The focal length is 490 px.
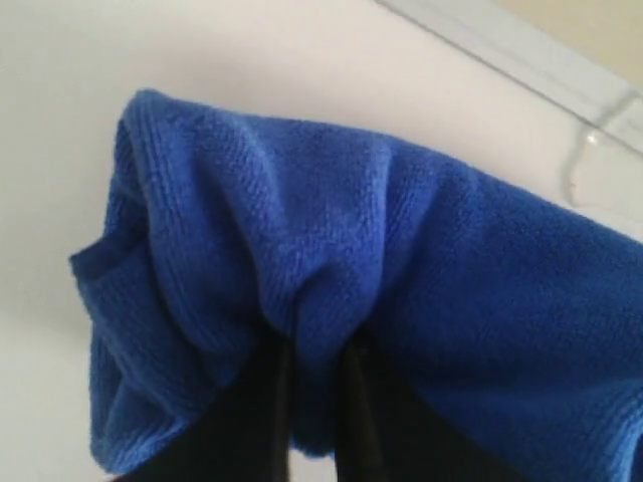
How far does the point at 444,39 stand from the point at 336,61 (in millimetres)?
30

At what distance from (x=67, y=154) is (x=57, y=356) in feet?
0.184

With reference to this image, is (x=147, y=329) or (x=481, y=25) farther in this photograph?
(x=481, y=25)

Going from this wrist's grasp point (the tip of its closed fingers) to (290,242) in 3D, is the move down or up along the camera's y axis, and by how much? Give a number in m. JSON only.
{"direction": "up", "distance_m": 0.027}

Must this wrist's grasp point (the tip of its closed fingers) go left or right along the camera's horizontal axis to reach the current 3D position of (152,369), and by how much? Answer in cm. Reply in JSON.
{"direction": "left", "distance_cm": 3.5}

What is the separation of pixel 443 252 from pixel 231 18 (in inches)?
3.18

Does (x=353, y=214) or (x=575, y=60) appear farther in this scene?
(x=575, y=60)

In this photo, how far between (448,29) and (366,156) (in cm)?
4.6

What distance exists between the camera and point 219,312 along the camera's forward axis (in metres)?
0.108

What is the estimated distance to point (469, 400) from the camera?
11.0cm

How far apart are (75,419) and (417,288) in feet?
0.339

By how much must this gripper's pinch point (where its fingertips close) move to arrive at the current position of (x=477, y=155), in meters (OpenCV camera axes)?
(0.044, -0.050, 0.018)

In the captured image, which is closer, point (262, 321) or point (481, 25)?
point (262, 321)

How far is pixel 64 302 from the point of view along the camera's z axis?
136 millimetres

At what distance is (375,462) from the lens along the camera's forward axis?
6.4 centimetres

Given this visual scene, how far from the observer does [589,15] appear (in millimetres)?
136

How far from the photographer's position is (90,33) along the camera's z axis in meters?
0.128

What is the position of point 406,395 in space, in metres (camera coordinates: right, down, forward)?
(0.014, 0.029, 0.083)

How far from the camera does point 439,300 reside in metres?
0.116

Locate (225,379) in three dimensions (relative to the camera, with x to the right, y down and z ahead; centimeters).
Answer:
(-2.1, 3.5, 10.9)

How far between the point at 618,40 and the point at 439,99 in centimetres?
5.2

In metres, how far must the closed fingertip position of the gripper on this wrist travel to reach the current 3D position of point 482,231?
0.050

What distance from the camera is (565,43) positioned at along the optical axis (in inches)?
5.35

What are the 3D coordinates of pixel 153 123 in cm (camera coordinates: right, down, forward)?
(-3.6, -2.1, 10.9)

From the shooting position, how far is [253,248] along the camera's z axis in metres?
0.104
